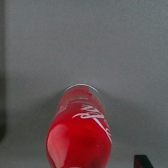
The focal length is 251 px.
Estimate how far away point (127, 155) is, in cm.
31.1
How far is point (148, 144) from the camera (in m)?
0.308
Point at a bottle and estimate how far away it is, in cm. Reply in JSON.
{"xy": [78, 138], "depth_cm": 16.7}
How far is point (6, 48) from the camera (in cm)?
29.3
